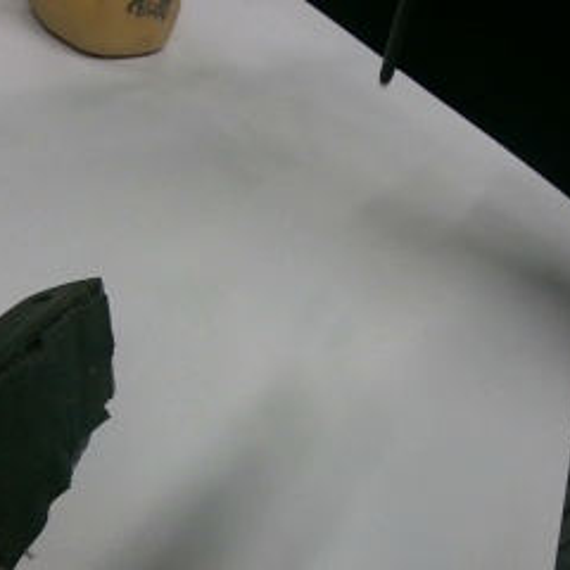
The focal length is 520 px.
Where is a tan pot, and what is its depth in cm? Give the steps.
Pixel: (112, 29)
Opposite edges: (48, 28), (169, 28)
Apparent size = 169 - 48 = 121 px
Real size: about 6.7 cm
Depth = focal length * real size / apparent size = 520 * 6.7 / 121 = 28.8 cm
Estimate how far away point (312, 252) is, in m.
0.260
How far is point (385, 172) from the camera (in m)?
0.355
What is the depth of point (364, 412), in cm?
20.7
